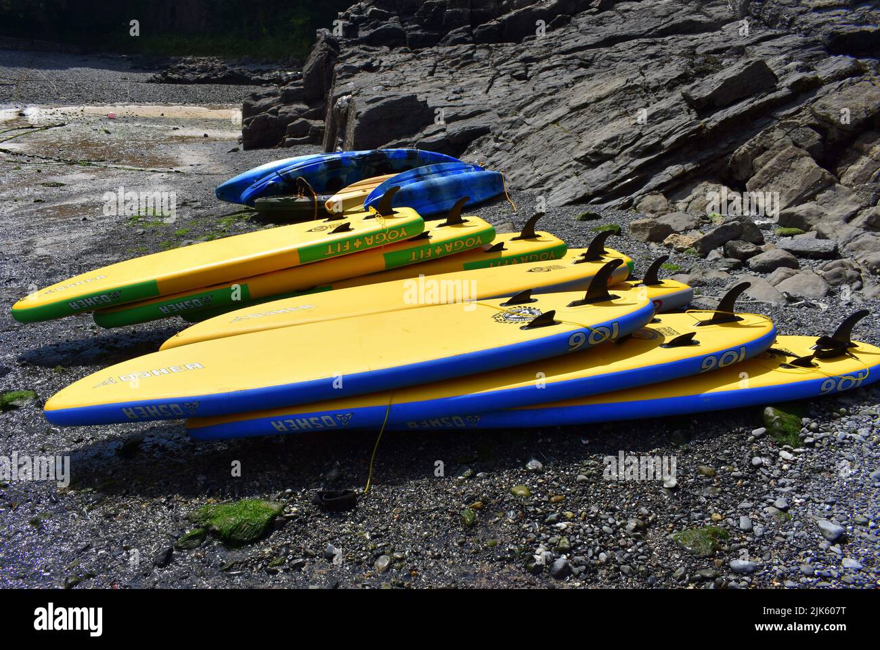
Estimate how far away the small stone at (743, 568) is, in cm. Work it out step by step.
Edges: (729, 565), (757, 569)
Real size ≈ 14.0 cm
Apparent size = √((757 - 729)² + (569 - 565)²) = 28 px
Focal length ≈ 630 px
Distance from the camera = focal length × real size / apparent size = 630 × 14.0 / 28 = 315.0 cm
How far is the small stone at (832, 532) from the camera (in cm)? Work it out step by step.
Edges: (816, 521), (845, 535)
Real size ≈ 15.9 cm
Apparent size = √((845 - 816)² + (535 - 521)²) = 32 px
Distance from the camera = focal length × real size / apparent size = 630 × 15.9 / 32 = 313.0 cm
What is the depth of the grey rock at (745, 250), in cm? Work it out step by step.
Edges: (725, 243), (760, 253)
Real size ≈ 39.2 cm
Apparent size = √((760 - 725)² + (253 - 243)²) = 36 px
Distance from the camera = focal length × real size / apparent size = 630 × 39.2 / 36 = 686.0 cm
